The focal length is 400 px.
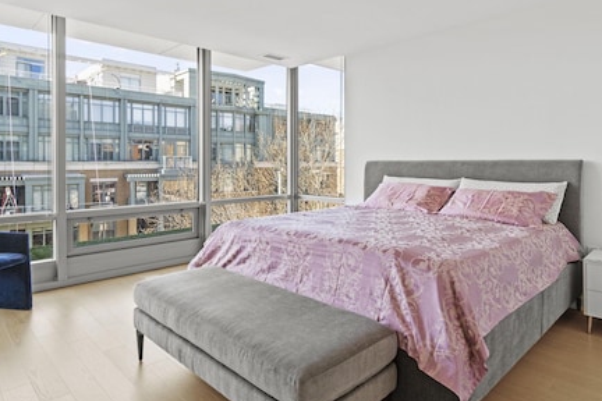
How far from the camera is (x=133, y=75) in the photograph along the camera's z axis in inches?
169

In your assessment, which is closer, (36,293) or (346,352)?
(346,352)

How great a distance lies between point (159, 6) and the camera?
3.33 m

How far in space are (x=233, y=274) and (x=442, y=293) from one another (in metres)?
1.25

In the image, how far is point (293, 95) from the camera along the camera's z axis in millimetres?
5518

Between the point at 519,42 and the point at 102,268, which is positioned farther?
the point at 102,268

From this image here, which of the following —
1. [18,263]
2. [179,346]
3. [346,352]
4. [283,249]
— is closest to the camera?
[346,352]

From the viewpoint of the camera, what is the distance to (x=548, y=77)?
3.28 m

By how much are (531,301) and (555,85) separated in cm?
197

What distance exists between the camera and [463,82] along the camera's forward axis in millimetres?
3823

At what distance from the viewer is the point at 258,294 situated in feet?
6.95

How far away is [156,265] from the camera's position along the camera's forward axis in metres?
4.49

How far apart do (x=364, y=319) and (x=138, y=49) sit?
3903 mm

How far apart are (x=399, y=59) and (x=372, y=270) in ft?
10.2

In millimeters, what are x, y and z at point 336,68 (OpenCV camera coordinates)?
(465, -1712, 5117)

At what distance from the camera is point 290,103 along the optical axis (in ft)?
18.2

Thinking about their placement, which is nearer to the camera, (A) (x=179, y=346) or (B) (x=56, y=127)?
(A) (x=179, y=346)

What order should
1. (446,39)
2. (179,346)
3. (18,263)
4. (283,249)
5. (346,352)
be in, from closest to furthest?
(346,352), (179,346), (283,249), (18,263), (446,39)

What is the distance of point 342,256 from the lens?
2123 millimetres

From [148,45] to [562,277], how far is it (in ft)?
14.4

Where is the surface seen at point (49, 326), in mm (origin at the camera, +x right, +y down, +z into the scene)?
(-1765, 877, 2963)

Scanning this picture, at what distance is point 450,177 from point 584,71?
4.49ft

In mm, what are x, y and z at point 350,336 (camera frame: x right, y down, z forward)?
(199, 534, 1643)
